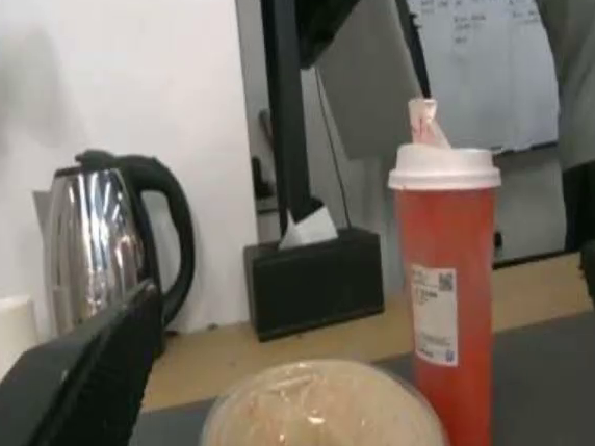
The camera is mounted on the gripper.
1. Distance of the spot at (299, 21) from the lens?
41.9 inches.
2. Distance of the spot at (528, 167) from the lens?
121.4 inches.
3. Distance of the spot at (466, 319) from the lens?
14.7 inches.
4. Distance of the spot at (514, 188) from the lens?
121.9 inches.
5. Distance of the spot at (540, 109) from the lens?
111.2 inches.
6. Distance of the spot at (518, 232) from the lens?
123.1 inches.
